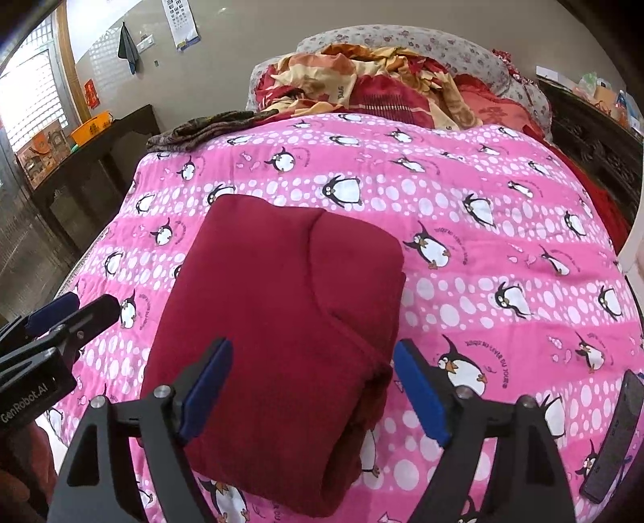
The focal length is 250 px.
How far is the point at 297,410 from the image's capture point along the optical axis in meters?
0.112

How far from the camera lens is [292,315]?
153 millimetres

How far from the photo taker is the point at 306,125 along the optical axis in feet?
1.371

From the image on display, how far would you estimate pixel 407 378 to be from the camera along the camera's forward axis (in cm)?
9.3

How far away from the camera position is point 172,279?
0.286 m

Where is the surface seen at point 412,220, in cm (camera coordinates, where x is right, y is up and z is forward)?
(12.2, 6.6, 27.2)

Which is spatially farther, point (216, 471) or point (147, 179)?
point (147, 179)

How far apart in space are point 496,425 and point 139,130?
200.8 centimetres

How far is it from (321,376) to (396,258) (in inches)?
4.23

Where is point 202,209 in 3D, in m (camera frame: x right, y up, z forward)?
(-0.176, 0.107, 0.366)

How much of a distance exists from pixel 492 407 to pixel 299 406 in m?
0.090

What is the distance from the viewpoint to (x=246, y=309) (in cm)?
16.1

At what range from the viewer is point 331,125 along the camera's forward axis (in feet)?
1.383

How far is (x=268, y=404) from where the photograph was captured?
0.115 m

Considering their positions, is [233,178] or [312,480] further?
[233,178]

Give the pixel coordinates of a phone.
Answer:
(616, 435)

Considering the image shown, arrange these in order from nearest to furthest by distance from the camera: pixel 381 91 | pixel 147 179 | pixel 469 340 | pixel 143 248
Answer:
1. pixel 469 340
2. pixel 143 248
3. pixel 147 179
4. pixel 381 91

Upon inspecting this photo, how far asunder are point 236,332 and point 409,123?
0.772 metres
